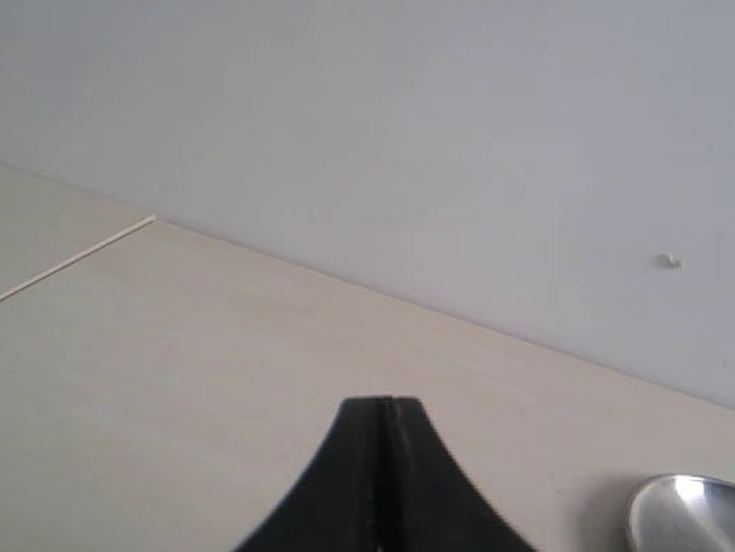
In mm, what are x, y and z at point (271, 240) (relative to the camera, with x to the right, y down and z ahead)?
(-103, -38, 732)

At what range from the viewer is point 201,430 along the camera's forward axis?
458 mm

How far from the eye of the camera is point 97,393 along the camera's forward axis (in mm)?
467

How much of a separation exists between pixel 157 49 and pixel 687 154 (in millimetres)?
499

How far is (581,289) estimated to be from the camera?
2.179 ft

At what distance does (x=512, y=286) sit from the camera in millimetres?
682

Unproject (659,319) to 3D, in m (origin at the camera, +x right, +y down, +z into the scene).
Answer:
(0.281, 0.042, 0.657)

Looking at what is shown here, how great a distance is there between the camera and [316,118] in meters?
0.657

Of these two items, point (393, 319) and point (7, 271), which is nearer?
point (7, 271)

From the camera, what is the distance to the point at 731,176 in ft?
1.912

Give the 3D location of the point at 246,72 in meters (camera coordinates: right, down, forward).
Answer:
(-0.116, -0.195, 0.655)

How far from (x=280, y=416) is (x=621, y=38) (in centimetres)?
40.6

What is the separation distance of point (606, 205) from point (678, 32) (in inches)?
6.09

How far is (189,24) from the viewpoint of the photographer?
2.125 feet

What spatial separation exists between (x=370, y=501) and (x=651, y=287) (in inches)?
24.48

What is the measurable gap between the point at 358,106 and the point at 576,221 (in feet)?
0.757

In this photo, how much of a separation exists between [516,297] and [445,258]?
81 mm

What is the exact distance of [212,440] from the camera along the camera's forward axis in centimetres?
45.0

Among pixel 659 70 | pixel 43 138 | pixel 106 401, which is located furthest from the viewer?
pixel 43 138

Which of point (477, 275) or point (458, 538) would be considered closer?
point (458, 538)

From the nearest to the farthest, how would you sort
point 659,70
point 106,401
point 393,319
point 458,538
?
point 458,538 → point 106,401 → point 659,70 → point 393,319

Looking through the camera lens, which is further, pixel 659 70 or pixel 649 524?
pixel 659 70

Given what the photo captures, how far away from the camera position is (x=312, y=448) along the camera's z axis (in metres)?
0.467
